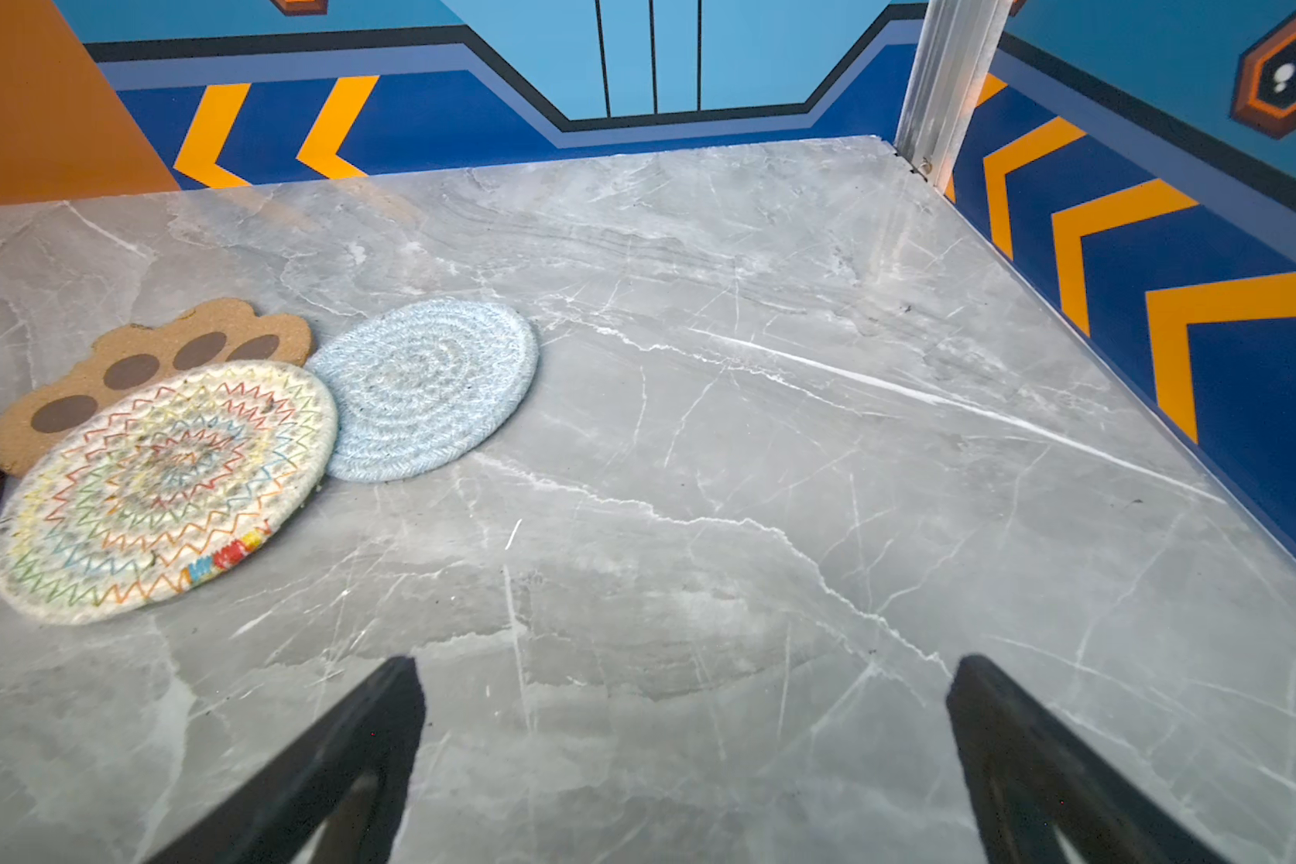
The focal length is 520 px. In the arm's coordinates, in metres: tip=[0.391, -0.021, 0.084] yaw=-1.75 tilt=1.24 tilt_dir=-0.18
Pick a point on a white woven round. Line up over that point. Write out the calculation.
White woven round: at (429, 375)
Spot straight below the gripper: (688, 771)
Gap right in the picture ≈ -0.120 m
Gap up in the picture ≈ 0.144 m
Picture right, in the arm's axes = (cos(yaw), sin(yaw)) = (cos(-1.75), sin(-1.75)) = (-0.178, -0.984)
Picture up, in the arm's axes = (-sin(yaw), cos(yaw)) = (0.984, -0.178)
Move = gap right * picture right + gap up * picture up = -0.120 * (-0.178, -0.984) + 0.144 * (0.984, -0.178) = (0.163, 0.092) m
Goal = tip + move = (0.391, -0.021) + (0.163, 0.092) = (0.554, 0.071) m
Length of the move = sqrt(0.163^2 + 0.092^2) = 0.187 m
Lined up to begin with (within 0.02 m)? 0.187 >= 0.02, so no
